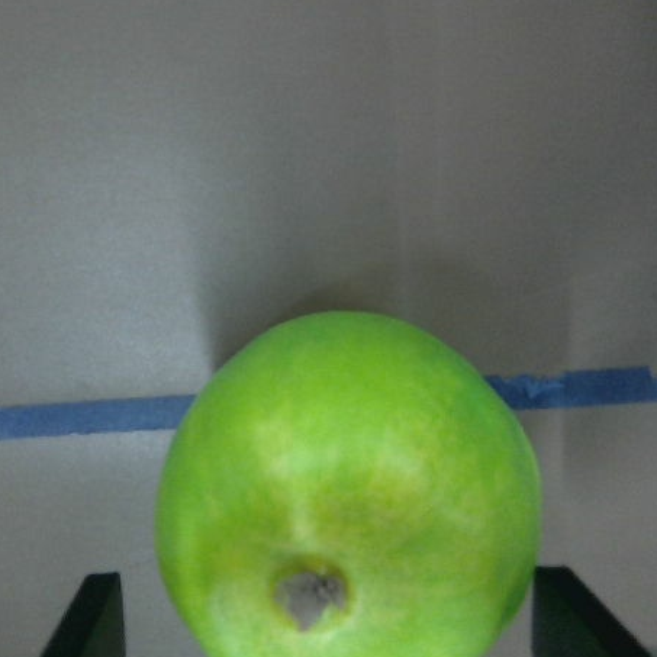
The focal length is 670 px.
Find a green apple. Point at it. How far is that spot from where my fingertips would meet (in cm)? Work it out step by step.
Where the fingertips would meet: pixel (322, 586), depth ≈ 16.0 cm
Green apple: pixel (348, 501), depth ≈ 11.9 cm
Forward = object depth - fingertip depth = 11.9 - 16.0 = -4.1 cm
Right of the fingertips ≈ 0.1 cm
Down from the fingertips ≈ -3.0 cm
Distance = √(forward² + right² + down²) = √((-4.1)² + 0.1² + (-3.0)²) = 5.1 cm
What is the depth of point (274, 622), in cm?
12.3
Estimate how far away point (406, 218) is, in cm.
15.3
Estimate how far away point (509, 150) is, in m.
0.146
